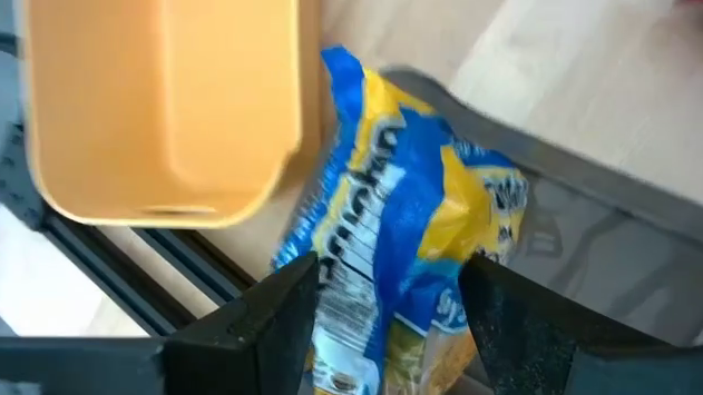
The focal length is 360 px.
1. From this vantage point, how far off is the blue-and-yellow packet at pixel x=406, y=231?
9.9 cm
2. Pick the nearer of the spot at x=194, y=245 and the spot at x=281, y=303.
the spot at x=281, y=303
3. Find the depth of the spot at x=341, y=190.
11.1 cm
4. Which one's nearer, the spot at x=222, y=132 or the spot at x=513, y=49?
the spot at x=513, y=49
